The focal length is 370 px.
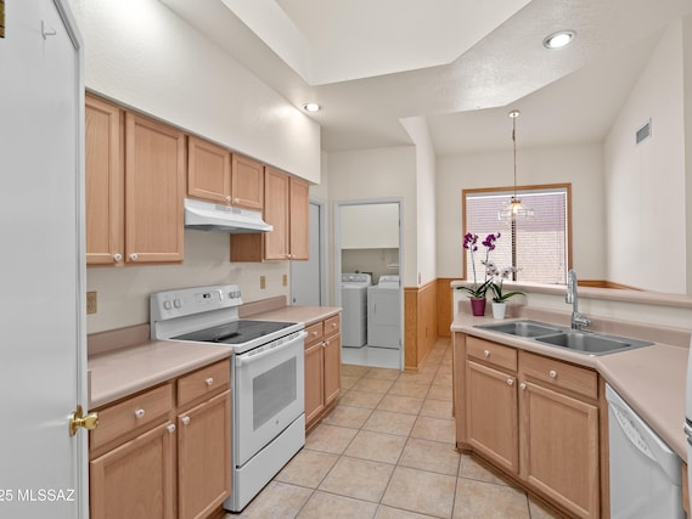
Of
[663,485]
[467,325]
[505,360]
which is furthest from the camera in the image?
[467,325]

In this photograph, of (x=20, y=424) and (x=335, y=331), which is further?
(x=335, y=331)

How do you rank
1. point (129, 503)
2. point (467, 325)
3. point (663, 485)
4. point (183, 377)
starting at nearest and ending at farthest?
point (663, 485) → point (129, 503) → point (183, 377) → point (467, 325)

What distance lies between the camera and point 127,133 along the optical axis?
5.66 feet

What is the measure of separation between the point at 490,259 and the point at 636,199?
7.53ft

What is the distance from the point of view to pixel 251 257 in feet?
9.06

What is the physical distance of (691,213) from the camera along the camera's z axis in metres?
2.66

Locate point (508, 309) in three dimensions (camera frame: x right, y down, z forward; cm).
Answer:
(125, 38, 278)

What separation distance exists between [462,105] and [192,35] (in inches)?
82.3

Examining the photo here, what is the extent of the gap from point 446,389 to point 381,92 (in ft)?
9.27

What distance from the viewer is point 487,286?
2.77 m

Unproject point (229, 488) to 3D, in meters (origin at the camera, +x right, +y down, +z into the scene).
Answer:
(-0.59, 1.17, 1.91)

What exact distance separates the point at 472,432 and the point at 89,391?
2109 mm

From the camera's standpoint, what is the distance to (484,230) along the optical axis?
5.83 m

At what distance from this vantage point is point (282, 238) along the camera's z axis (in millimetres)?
3010

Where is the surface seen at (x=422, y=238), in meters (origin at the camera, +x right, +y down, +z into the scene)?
(0.97, -0.26, 4.62)

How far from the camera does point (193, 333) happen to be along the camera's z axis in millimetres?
2277

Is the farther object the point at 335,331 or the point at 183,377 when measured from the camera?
the point at 335,331

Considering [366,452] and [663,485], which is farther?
[366,452]

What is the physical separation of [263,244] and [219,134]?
84 centimetres

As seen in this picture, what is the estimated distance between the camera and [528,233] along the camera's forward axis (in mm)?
5684

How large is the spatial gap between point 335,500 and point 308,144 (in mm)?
2724

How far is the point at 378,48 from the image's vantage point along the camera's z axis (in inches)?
98.6
